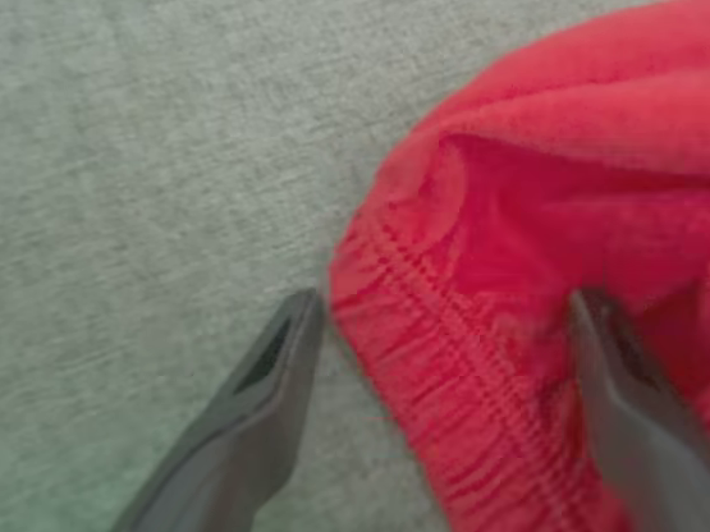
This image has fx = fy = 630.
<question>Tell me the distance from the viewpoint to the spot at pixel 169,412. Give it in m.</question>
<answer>0.094</answer>
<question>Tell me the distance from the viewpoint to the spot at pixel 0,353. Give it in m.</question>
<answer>0.095</answer>
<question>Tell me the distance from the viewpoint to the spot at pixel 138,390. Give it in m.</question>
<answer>0.095</answer>
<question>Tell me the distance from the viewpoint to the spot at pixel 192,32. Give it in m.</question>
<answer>0.121</answer>
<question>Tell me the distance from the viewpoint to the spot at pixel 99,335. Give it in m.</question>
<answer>0.098</answer>
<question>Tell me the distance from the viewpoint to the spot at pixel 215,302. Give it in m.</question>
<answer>0.102</answer>
